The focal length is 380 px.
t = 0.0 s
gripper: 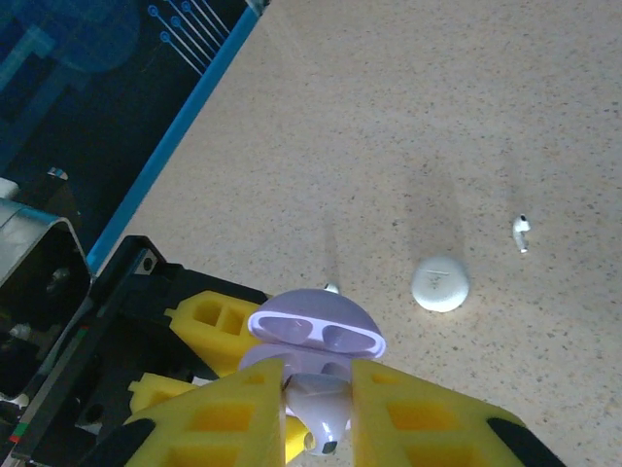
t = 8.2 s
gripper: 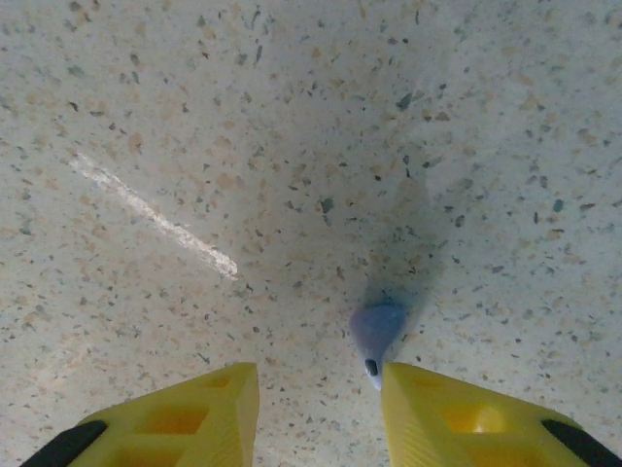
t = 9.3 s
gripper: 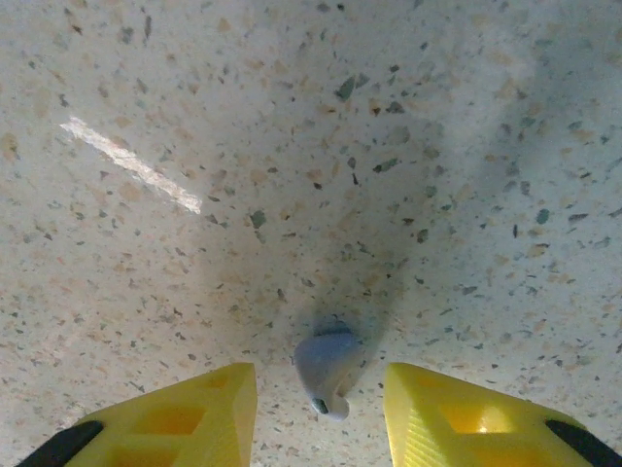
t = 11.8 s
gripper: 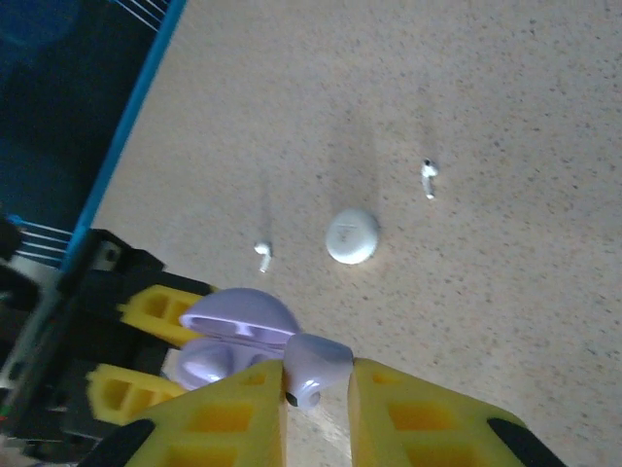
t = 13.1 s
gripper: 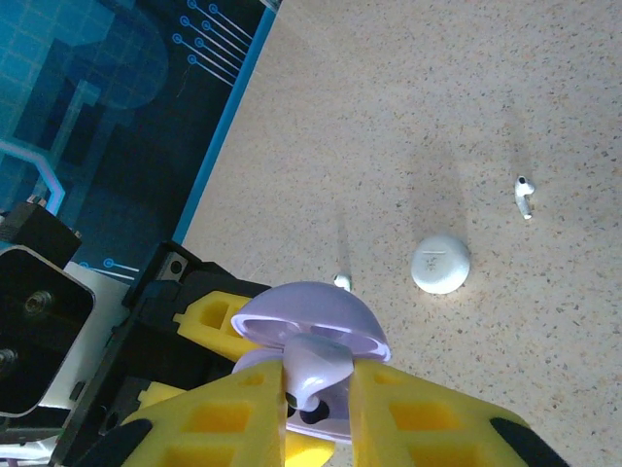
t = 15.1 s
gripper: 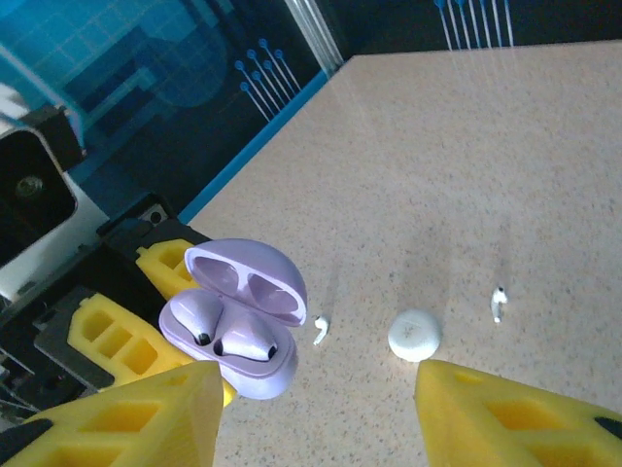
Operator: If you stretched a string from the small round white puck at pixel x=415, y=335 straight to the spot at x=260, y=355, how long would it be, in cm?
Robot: 26.7
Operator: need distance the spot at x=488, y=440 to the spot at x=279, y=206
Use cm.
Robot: 58.5
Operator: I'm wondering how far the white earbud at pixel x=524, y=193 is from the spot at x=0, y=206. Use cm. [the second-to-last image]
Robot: 74.6
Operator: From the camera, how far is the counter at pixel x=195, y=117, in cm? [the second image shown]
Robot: 9.2
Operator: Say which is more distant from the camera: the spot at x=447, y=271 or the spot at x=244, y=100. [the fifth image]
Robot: spot at x=244, y=100
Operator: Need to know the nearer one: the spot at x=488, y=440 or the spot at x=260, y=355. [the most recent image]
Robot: spot at x=488, y=440
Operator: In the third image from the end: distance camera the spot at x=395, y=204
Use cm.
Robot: 33.3
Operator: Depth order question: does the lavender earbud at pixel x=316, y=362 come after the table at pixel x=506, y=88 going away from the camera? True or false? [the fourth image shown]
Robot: false
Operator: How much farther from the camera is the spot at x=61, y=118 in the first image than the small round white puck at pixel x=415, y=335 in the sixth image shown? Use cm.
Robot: 26.2
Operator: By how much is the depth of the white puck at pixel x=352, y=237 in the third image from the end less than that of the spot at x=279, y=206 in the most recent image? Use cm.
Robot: 30.5
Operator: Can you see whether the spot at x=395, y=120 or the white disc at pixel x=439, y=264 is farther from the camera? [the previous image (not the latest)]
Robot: spot at x=395, y=120
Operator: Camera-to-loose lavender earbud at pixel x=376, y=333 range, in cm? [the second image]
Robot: 10.8
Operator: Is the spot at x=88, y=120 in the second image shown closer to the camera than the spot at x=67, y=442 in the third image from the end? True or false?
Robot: true
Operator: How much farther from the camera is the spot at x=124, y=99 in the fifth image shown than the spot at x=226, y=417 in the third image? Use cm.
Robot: 62.6
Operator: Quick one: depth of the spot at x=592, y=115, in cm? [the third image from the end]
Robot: 26.1
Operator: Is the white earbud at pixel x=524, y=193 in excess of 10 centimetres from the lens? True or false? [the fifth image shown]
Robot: true
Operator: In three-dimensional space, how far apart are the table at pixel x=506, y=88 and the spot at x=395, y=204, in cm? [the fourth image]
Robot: 12.6
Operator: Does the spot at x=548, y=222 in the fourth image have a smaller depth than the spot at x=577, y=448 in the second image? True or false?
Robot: false
